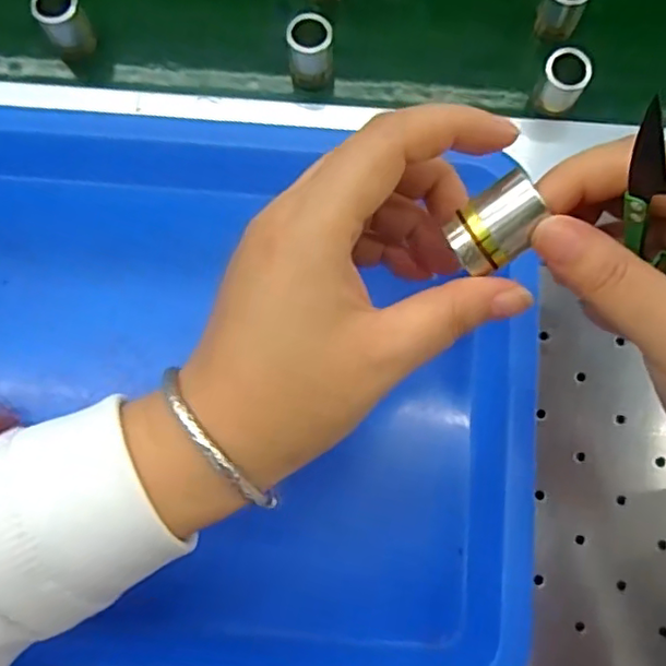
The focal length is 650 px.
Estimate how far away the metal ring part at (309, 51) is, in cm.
34.4
